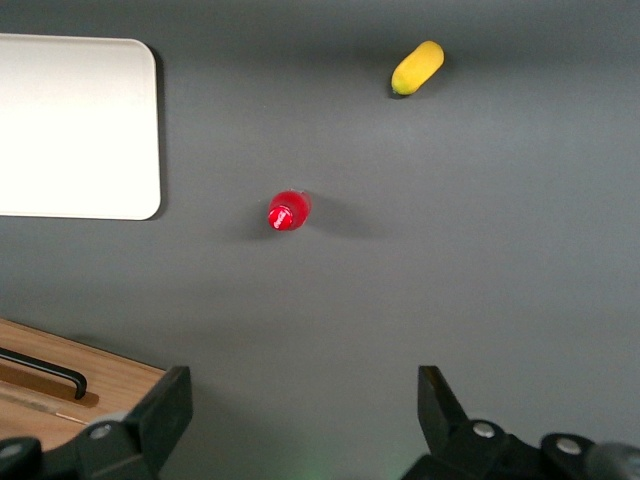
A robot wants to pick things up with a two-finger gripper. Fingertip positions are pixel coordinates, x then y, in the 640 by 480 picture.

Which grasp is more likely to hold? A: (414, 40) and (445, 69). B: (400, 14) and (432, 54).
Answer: A

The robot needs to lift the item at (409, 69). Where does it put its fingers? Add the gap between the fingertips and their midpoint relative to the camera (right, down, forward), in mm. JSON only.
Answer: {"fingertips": [[400, 54], [429, 86]], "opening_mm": 62, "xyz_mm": [132, -248, 559]}

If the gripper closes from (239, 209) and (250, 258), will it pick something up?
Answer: No

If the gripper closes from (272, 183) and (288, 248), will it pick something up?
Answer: Yes

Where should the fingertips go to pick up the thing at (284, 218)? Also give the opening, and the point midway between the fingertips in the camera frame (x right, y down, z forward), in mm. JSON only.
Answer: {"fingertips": [[276, 242], [299, 188]], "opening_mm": 71, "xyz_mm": [-44, -29, 460]}

